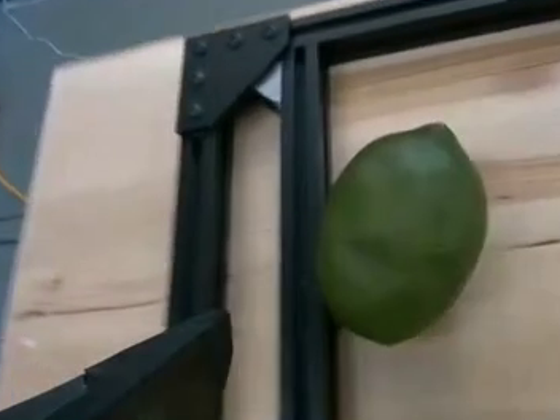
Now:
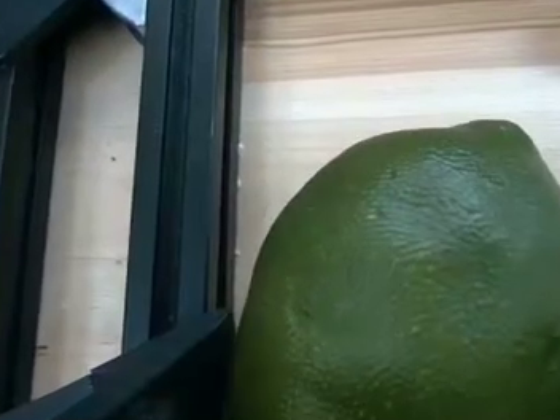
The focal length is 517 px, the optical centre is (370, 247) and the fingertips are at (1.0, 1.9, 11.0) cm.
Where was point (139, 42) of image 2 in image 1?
[278, 111]
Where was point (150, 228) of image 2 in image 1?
[290, 208]
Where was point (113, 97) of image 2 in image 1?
[263, 143]
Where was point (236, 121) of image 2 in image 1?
[329, 147]
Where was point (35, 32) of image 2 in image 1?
[224, 112]
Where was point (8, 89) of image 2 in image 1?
[213, 143]
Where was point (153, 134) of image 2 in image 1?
[288, 159]
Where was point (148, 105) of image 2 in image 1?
[285, 144]
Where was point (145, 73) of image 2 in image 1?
[282, 127]
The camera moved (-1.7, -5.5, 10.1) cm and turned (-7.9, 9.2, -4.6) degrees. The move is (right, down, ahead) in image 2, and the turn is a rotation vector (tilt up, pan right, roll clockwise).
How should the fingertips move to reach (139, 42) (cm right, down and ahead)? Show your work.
In image 1: (278, 111)
Lens distortion: small
With the camera's turn undone = (278, 111) rotated by (7.9, -9.2, 4.6) degrees = (198, 12)
Parallax in x = 198 - 139 = 59 px
Pixels from centre = 198 - 370 = -172 px
Depth = (focal length × move right - pixels from centre × move ahead) / parallax = (517 × (-1.7) - (-172) × 10.1) / 59 = (-878.9 - (-1737.2)) / 59 = 858.3 / 59 = 14.5 cm
Right of the camera = (x - centre x) × depth / focal length = (139 - 370) × 14.5 / 517 = -6.5 cm
Down from the camera = (y - centre y) × depth / focal length = (42 - 247) × 14.5 / 517 = -5.7 cm
From the fingertips = (right, down, depth) - fingertips = (-6.5, -5.7, 14.5) - (1.0, 1.9, 11.0) = (-7.5, -7.6, 3.5) cm
Would the fingertips close on that exact spot? no
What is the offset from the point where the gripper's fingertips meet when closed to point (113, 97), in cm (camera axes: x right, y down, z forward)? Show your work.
In image 1: (263, 143)
Lens distortion: small
With the camera's turn undone = (263, 143) rotated by (7.9, -9.2, 4.6) degrees = (179, 46)
Parallax in x = 179 - 113 = 66 px
Pixels from centre = 179 - 370 = -191 px
Depth = (focal length × move right - pixels from centre × move ahead) / parallax = (517 × (-1.7) - (-191) × 10.1) / 66 = (-878.9 - (-1929.1)) / 66 = 1050.2 / 66 = 15.9 cm
Right of the camera = (x - centre x) × depth / focal length = (113 - 370) × 15.9 / 517 = -7.9 cm
Down from the camera = (y - centre y) × depth / focal length = (97 - 247) × 15.9 / 517 = -4.6 cm
From the fingertips = (right, down, depth) - fingertips = (-7.9, -4.6, 15.9) - (1.0, 1.9, 11.0) = (-8.9, -6.5, 4.9) cm
Would the fingertips close on that exact spot? no
